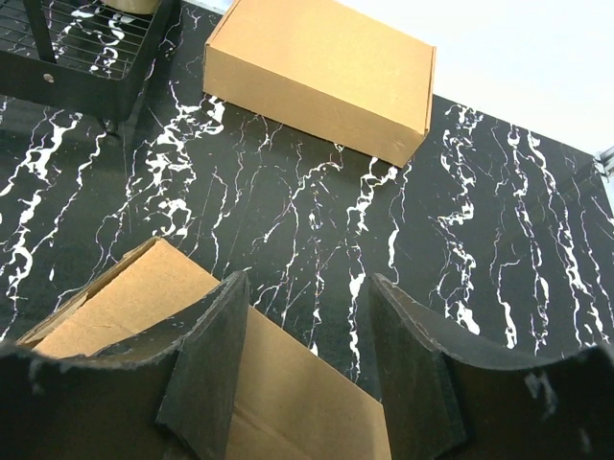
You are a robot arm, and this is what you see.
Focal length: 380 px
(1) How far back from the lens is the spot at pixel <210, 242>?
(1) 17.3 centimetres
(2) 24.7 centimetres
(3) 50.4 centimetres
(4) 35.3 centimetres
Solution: 4
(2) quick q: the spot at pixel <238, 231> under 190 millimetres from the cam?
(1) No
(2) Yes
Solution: 1
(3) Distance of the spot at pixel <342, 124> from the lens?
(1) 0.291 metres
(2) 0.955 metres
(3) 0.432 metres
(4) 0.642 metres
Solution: 3
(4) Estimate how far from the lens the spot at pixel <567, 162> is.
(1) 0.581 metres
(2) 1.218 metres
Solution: 1
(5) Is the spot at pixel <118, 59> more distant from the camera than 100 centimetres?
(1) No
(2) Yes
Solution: 1
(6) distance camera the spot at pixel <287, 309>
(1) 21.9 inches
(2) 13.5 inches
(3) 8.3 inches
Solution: 2
